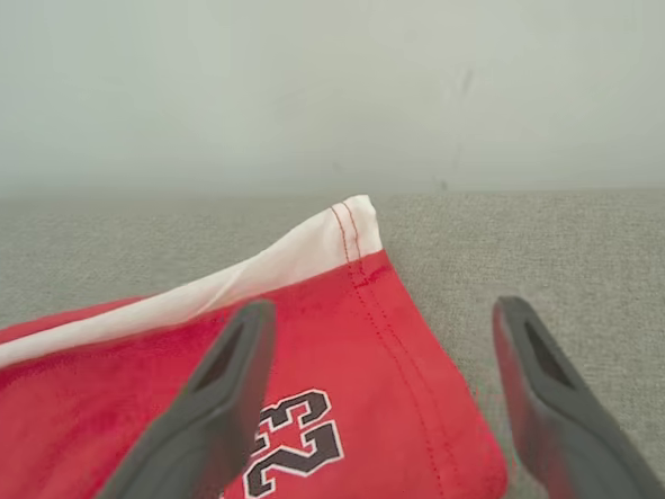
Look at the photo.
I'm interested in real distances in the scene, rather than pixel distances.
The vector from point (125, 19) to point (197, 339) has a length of 0.327 m.
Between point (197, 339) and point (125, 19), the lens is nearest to point (197, 339).
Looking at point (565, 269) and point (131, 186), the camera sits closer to point (565, 269).
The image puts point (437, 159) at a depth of 0.443 m.
